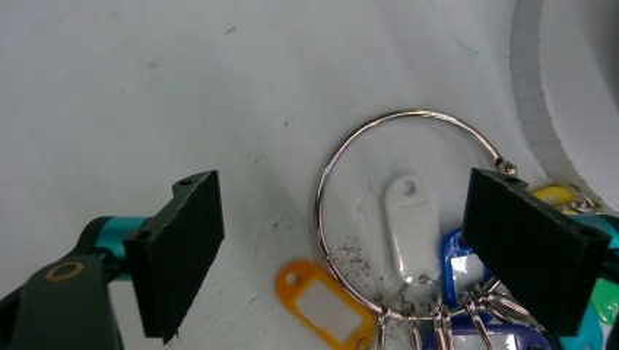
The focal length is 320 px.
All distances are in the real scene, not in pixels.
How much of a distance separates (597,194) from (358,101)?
0.345 feet

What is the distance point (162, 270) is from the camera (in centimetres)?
6.5

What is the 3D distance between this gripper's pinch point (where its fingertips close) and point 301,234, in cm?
2.9

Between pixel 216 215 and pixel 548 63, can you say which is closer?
pixel 216 215

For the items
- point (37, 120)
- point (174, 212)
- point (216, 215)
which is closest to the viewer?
point (174, 212)

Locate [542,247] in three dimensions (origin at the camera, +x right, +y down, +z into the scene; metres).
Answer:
(0.050, 0.015, 0.067)

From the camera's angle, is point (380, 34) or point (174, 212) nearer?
point (174, 212)

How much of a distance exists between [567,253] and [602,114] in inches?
4.03

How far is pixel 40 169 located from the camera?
0.122 m

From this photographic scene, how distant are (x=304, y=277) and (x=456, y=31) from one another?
0.122 m

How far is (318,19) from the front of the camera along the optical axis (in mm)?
127

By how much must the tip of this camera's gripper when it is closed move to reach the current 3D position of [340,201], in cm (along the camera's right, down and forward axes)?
(0.5, 0.3, 2.1)

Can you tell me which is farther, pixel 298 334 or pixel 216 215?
pixel 298 334

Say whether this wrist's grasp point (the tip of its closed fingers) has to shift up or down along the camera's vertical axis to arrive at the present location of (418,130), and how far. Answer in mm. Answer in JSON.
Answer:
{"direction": "up", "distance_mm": 27}

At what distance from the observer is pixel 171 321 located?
6.7 cm

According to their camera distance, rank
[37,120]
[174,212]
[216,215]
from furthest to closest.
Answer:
[37,120] → [216,215] → [174,212]

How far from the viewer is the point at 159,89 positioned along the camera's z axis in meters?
0.124

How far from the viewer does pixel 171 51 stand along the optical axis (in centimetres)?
12.3

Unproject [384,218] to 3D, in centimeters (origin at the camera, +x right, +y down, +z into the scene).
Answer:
(3.3, 1.8, 13.5)

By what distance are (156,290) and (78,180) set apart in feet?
0.287

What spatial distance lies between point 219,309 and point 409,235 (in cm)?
8.6

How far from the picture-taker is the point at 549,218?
0.066 metres

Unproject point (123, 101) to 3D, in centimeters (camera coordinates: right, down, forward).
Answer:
(-7.2, -2.9, 12.3)

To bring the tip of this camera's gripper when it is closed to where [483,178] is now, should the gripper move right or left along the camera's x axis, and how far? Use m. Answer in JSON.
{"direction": "right", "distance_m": 0.039}

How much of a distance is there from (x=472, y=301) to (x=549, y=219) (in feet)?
0.259

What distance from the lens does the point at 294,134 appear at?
0.130 m

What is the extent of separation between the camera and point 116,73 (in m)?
0.122
